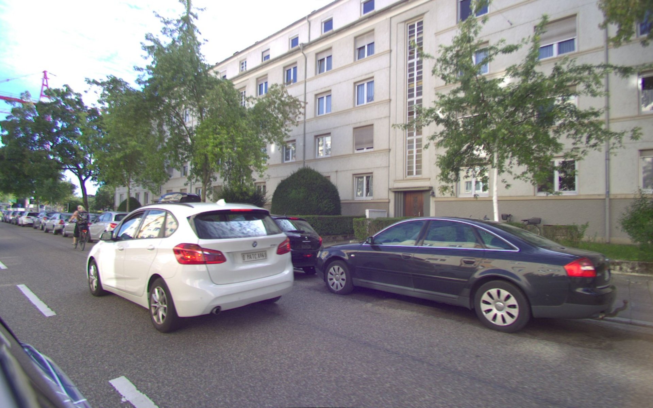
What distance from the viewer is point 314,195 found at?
56.9 feet

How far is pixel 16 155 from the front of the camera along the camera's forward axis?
3002cm

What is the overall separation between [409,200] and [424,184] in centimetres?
148

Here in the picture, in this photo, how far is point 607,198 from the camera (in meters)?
13.7

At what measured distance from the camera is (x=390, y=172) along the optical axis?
2063 cm

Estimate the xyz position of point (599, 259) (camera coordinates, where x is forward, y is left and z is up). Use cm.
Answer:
(378, -310, -62)

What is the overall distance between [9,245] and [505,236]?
18.9 meters

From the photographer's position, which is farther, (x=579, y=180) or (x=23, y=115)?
(x=23, y=115)

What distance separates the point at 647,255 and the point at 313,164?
1896 centimetres

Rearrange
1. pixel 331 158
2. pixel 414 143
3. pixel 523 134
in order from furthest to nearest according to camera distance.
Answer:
pixel 331 158 → pixel 414 143 → pixel 523 134

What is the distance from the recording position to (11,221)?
37.0m

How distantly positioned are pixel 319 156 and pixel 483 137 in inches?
628

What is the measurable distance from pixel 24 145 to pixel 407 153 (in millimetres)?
36864

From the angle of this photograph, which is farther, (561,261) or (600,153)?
(600,153)

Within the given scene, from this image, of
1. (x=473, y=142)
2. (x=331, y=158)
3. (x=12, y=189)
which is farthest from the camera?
(x=12, y=189)

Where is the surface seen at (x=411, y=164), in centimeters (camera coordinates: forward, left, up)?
(2011, -535, 220)

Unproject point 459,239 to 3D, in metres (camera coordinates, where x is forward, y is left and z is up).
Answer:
(5.80, -2.36, -0.61)

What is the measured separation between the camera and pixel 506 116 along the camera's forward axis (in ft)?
31.2

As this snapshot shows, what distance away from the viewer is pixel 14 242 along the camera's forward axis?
633 inches

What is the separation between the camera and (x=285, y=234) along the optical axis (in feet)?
13.9

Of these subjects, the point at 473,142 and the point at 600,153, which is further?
the point at 600,153

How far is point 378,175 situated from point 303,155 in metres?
6.78

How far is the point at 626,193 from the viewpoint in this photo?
43.7 feet
